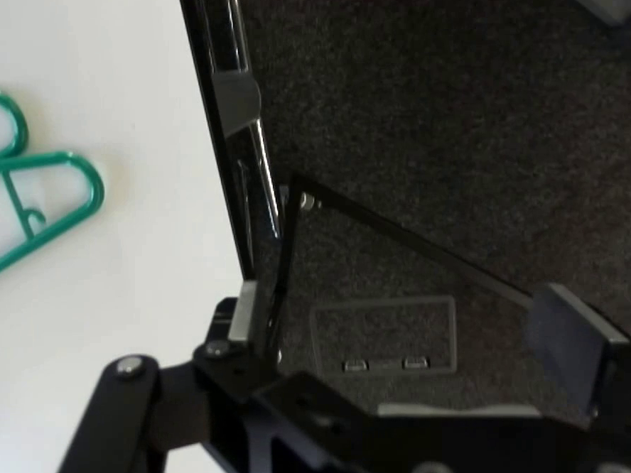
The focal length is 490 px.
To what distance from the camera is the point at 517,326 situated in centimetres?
115.4

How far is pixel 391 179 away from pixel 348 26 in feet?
1.04

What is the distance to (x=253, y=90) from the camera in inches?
32.59

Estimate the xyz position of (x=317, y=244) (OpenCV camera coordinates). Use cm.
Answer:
(0.5, 1.9, 112.1)

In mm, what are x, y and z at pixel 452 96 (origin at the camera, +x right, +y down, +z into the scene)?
(274, -279, 984)

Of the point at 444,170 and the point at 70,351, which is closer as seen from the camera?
the point at 70,351

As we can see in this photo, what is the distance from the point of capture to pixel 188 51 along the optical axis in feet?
0.94

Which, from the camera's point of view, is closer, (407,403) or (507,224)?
(507,224)

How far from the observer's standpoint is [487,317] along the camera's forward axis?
115.2cm

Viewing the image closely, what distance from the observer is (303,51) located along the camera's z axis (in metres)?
0.97

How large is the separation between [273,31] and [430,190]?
18.18 inches

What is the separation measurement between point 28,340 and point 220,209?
0.19 meters

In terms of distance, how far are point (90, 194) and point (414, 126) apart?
798 mm

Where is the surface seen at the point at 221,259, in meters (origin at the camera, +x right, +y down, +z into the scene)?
(-0.065, 0.016, 0.331)

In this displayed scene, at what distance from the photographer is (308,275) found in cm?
115.1

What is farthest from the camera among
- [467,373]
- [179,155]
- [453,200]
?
[467,373]

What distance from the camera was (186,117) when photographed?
30.0 centimetres

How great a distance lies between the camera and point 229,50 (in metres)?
0.96

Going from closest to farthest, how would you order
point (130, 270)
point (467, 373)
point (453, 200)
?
point (130, 270) → point (453, 200) → point (467, 373)

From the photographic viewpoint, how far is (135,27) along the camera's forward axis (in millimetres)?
284

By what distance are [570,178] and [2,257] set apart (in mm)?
1025

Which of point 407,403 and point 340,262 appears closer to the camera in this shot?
point 340,262

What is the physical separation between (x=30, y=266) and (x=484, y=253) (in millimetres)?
948
